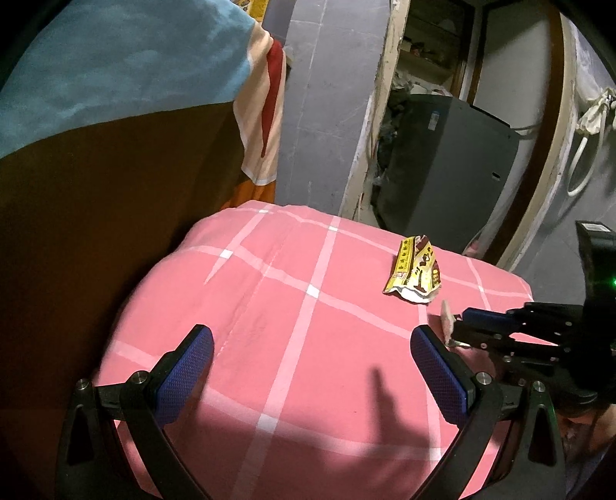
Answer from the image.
The z-distance from the camera to the spot at pixel (297, 348) is 14 centimetres.
The distance of the spot at pixel (393, 372) from the spot at pixel (375, 328) is about 4 centimetres.
From where the picture was taken, the spot at pixel (350, 459) is about 9 centimetres away.
The segment joining the spot at pixel (269, 80) and the spot at pixel (182, 120) has a length of 22 centimetres.
